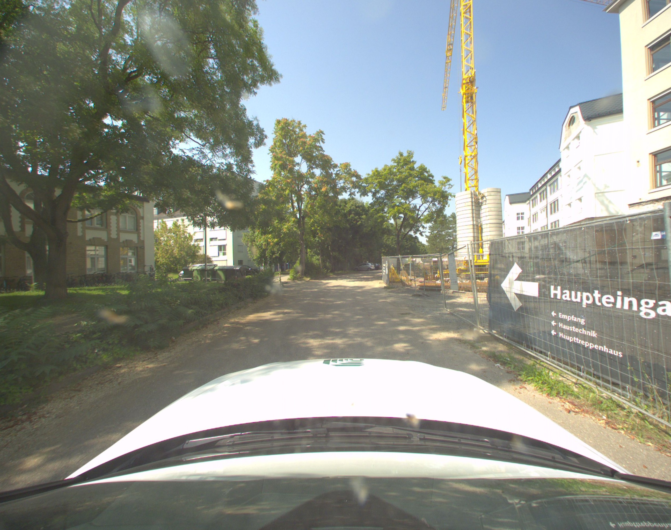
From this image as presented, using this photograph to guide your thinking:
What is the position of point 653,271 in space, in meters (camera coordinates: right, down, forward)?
(2.99, 0.07, 2.40)

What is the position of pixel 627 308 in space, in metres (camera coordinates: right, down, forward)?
(3.00, 0.47, 2.63)

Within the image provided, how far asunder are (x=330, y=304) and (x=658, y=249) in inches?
336

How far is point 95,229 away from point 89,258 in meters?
2.41

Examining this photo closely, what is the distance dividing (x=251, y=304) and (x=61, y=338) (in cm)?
663

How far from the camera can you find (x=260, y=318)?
7.24 meters

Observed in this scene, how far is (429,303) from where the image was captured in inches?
408

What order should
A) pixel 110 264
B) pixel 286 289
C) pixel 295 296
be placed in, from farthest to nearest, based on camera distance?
pixel 110 264, pixel 286 289, pixel 295 296

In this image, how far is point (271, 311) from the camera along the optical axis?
27.4ft

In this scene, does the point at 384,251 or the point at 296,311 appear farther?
the point at 384,251

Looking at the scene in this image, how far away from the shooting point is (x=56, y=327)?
10.1 ft

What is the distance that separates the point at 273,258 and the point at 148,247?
16165mm

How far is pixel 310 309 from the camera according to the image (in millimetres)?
8834

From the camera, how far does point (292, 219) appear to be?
25764 millimetres

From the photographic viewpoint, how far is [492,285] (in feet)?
16.1

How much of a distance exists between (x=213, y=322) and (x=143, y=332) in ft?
8.05

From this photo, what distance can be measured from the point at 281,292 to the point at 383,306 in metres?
6.76

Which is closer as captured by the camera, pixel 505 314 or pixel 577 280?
pixel 577 280

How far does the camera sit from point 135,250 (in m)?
22.3

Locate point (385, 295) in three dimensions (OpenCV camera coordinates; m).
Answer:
(2.23, 1.57, 12.28)

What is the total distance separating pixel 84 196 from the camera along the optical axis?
32.3 feet

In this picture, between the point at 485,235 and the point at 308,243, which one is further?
the point at 308,243

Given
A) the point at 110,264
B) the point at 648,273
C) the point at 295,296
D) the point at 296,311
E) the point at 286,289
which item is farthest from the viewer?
the point at 110,264
